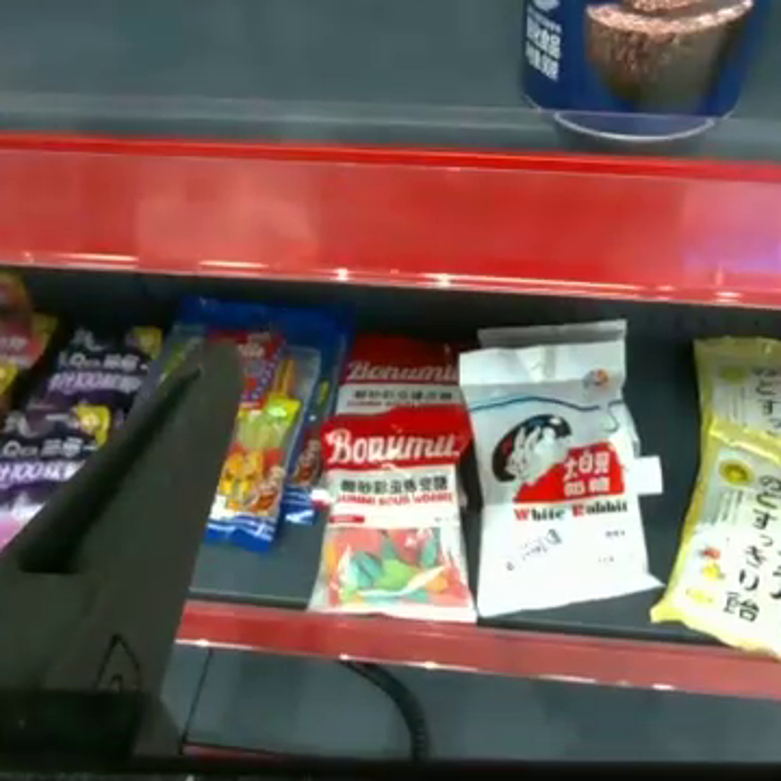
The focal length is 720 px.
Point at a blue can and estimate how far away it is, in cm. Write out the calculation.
Location: (636, 63)
Endpoints: (523, 71), (745, 71)
Size in pixels = 745 - 523 = 222 px
True size ~ 6.0 cm
Depth = focal length * true size / size in pixels = 720 * 6.0 / 222 = 19.5 cm
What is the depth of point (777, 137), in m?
0.19
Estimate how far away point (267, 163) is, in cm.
20.7
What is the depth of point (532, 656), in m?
0.54
